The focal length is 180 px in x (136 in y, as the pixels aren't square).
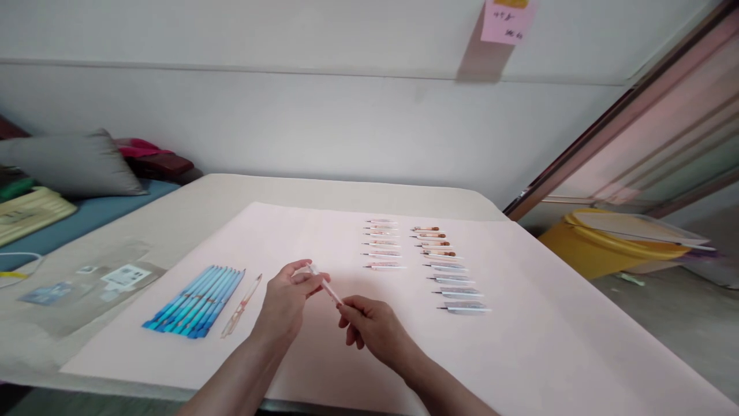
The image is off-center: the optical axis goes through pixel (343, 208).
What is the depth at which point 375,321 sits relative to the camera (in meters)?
0.240

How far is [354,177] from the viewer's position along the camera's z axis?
0.840 meters

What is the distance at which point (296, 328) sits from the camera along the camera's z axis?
0.236 m

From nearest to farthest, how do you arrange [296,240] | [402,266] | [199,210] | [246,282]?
[246,282]
[402,266]
[296,240]
[199,210]

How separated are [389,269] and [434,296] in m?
0.112

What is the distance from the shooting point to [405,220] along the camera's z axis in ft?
2.002

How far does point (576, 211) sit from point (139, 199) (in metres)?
1.853

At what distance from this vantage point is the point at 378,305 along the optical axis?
10.10 inches

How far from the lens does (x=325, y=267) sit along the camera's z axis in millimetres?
443

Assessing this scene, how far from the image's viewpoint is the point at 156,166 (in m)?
0.726

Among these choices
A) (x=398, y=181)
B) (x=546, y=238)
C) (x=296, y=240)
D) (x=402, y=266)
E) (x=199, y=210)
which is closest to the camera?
(x=402, y=266)

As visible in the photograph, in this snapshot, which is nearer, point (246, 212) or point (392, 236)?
point (392, 236)

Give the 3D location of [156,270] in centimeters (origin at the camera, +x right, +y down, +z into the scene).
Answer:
(-43.0, 18.9, 42.1)

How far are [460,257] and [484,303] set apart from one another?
136 mm

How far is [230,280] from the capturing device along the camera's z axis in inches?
15.79

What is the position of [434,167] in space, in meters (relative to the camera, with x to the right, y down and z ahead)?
(0.402, -0.245, 0.800)

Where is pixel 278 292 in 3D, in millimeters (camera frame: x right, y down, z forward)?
(-86, 149, 245)

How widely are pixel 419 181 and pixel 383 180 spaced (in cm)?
17.1

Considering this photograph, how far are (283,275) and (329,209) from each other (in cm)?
38.5

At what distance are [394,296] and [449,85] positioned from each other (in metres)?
0.848

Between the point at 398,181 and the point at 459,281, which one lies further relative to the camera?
the point at 398,181

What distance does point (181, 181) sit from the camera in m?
0.815

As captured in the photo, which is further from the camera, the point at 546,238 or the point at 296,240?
the point at 546,238
